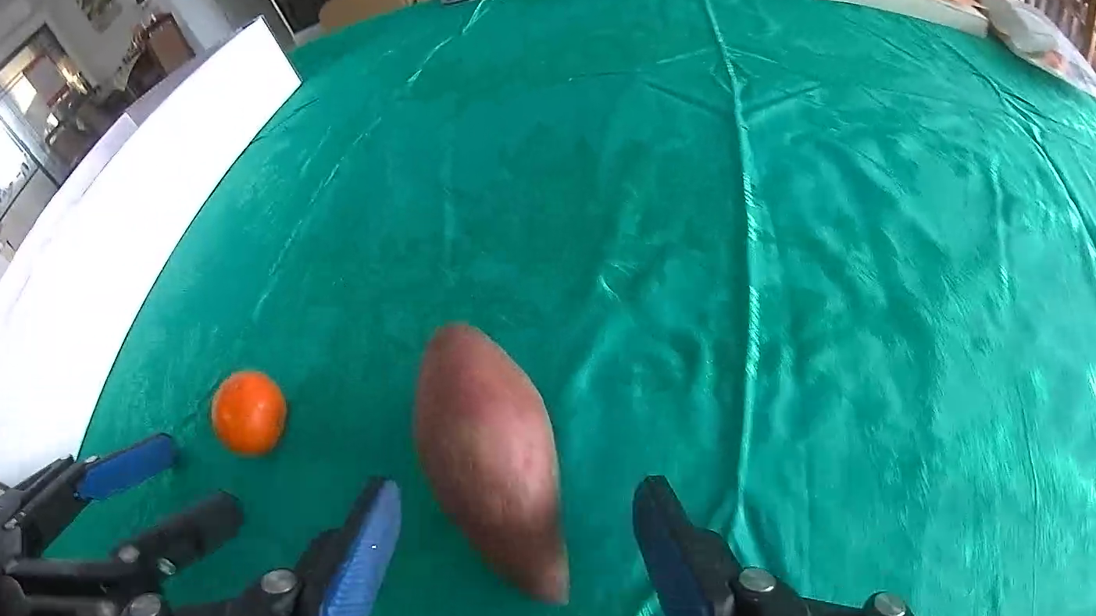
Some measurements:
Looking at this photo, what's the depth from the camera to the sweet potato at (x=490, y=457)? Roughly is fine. 11 cm.
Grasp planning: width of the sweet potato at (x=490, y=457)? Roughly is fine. 3 cm.
